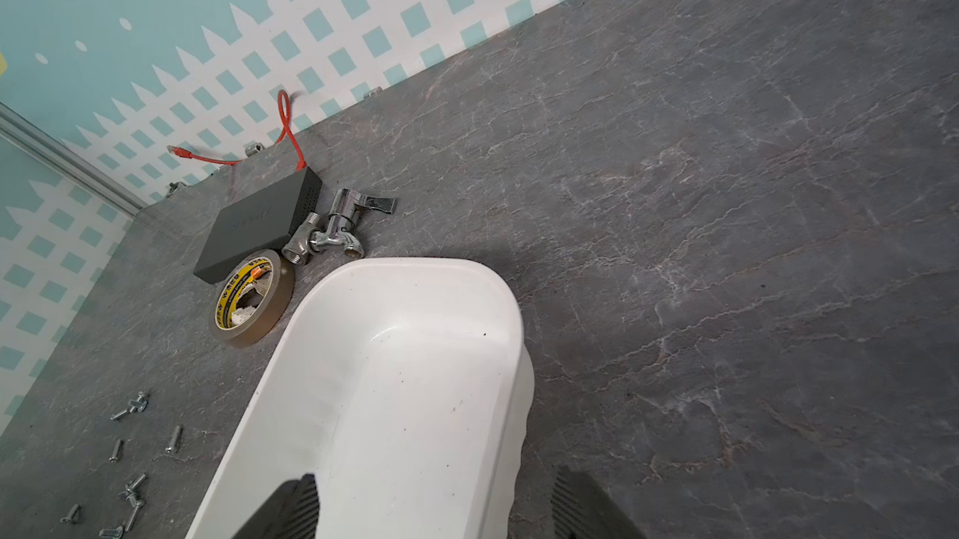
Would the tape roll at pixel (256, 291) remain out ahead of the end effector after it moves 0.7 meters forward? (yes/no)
No
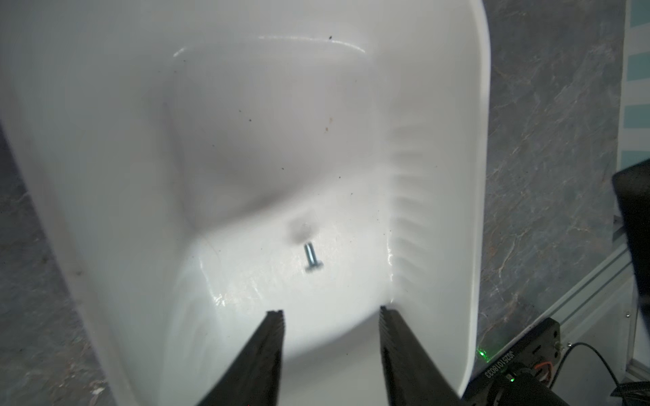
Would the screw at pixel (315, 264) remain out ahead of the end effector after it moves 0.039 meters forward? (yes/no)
Yes
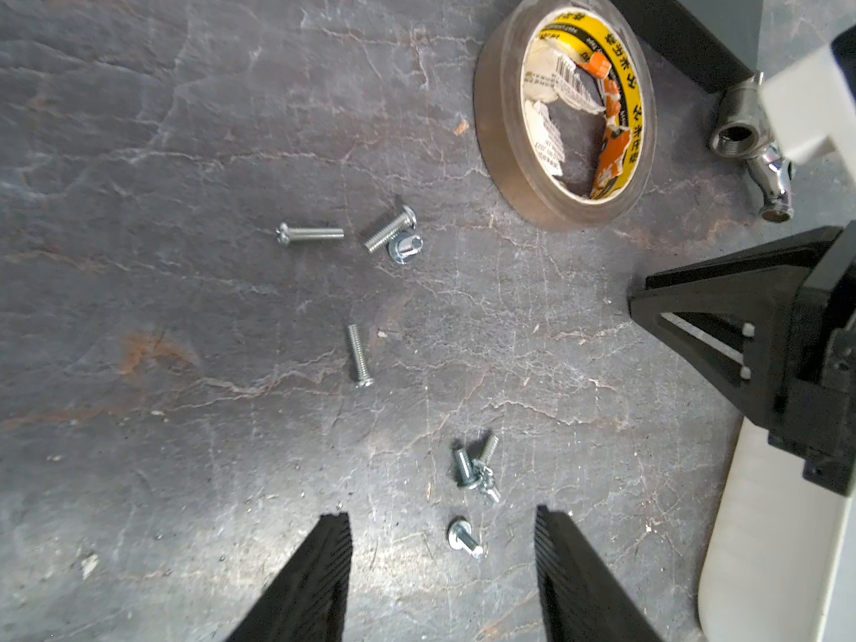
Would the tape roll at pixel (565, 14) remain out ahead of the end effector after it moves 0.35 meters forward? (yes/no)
No
